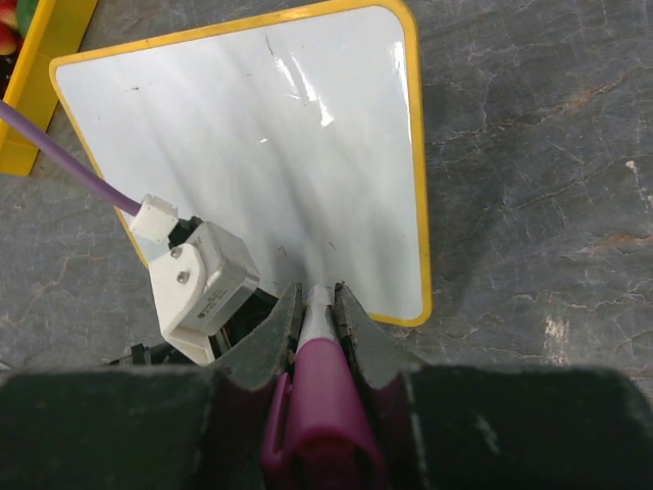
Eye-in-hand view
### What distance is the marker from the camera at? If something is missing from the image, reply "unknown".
6.4 centimetres.

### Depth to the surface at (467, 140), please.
30.6 centimetres.

